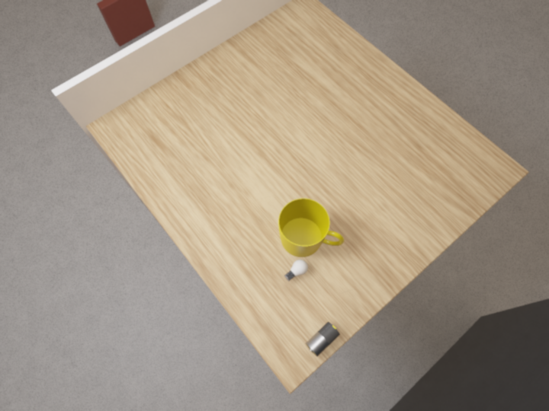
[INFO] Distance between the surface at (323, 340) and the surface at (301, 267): 14.5 centimeters
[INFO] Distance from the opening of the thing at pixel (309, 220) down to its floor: 9.5 centimeters
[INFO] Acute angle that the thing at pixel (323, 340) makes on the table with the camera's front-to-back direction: 50 degrees
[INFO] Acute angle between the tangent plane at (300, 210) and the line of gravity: 3 degrees
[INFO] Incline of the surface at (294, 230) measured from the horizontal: 0 degrees
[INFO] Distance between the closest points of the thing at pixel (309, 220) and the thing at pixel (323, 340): 13.7 centimeters
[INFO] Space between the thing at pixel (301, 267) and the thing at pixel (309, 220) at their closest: 0.8 centimeters
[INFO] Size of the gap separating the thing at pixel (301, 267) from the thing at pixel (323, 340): 10.4 centimeters
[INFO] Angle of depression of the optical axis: 67 degrees
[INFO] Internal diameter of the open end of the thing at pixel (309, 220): 9.7 centimeters
